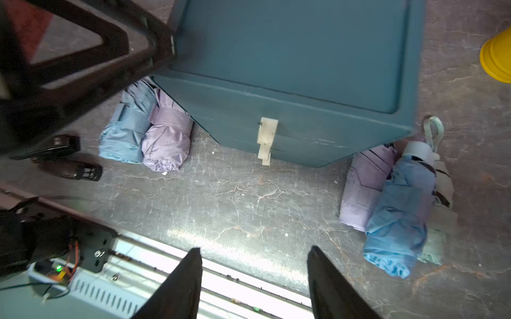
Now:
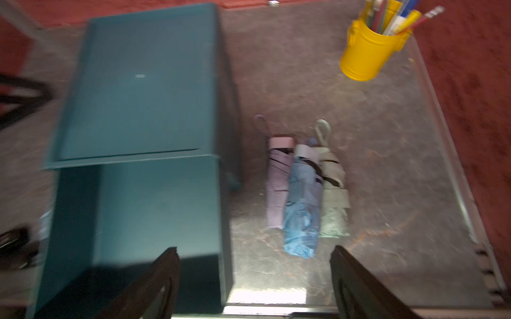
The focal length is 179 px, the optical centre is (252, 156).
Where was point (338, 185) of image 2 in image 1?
[447, 205]
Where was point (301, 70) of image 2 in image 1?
[424, 45]
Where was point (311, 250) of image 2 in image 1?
[407, 272]
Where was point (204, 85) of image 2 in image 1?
[402, 15]
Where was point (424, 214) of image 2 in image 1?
out of view
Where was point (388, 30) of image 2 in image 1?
out of view
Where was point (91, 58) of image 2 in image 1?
out of view
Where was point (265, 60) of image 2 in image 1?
hidden
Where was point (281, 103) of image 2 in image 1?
hidden
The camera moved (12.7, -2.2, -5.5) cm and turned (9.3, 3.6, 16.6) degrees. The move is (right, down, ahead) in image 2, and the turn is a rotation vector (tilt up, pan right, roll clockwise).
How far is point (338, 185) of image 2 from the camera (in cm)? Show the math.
Match in image 1: (447, 205)
Lens distortion: small
With the camera's turn undone = (447, 205) rotated by (-9.3, -3.6, -16.6) degrees = (439, 177)
Parallax in x = 439 - 338 = 101 px
Pixels from centre = 439 - 252 = 187 px
Depth = (focal length * move right - pixels from centre * move ahead) / parallax = (179 * 12.7 - 187 * (-5.5)) / 101 = (2273.3 - (-1028.5)) / 101 = 3301.8 / 101 = 32.7 cm
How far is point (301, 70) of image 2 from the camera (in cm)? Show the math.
Match in image 1: (424, 45)
Lens distortion: small, but non-square pixels can throw off triangulation
Estimated depth ≈ 46.8 cm
